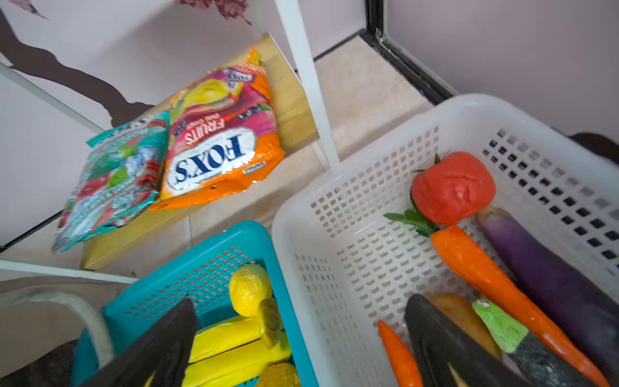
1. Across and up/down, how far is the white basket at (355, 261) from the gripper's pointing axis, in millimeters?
The gripper should go 75 mm right and 127 mm down.
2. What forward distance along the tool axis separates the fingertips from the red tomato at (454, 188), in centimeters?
Still 12.5 cm.
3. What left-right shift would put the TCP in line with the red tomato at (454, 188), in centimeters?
15.4 cm right.
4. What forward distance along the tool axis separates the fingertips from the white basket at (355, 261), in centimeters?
15.0 cm along the approach axis.
